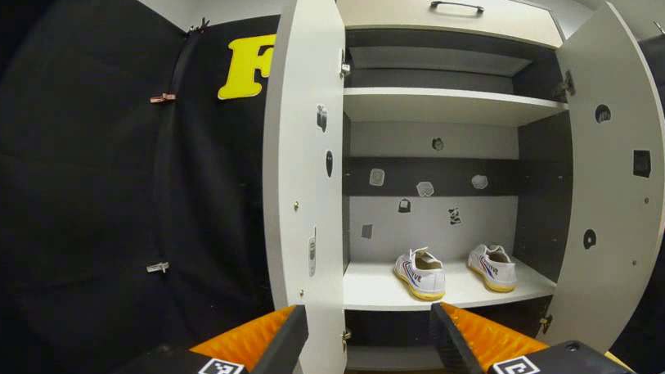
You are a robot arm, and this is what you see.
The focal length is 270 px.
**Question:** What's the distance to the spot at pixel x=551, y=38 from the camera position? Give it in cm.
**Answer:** About 32.1 centimetres

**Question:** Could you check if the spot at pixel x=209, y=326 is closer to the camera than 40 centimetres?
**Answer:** No

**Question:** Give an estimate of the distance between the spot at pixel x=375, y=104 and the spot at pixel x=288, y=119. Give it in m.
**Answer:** About 0.337 metres

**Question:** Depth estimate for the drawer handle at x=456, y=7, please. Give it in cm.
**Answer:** About 36.9 centimetres

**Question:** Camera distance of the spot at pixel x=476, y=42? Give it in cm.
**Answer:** About 41.1 centimetres

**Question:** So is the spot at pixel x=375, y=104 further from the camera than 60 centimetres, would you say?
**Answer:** No

